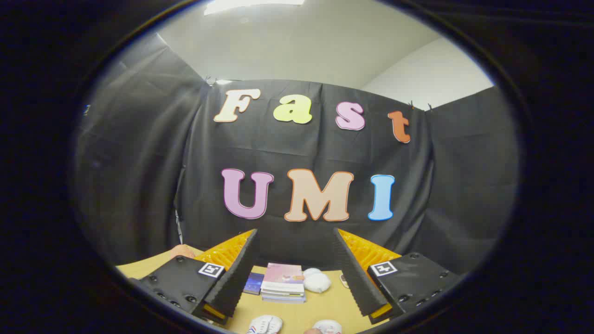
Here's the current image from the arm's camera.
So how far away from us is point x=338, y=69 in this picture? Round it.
54 inches

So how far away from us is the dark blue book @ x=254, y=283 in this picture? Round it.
18 inches

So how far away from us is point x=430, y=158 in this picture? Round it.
31 inches

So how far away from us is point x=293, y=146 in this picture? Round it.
33 inches

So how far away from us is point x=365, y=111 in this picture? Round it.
35 inches

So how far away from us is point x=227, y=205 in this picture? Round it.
31 inches

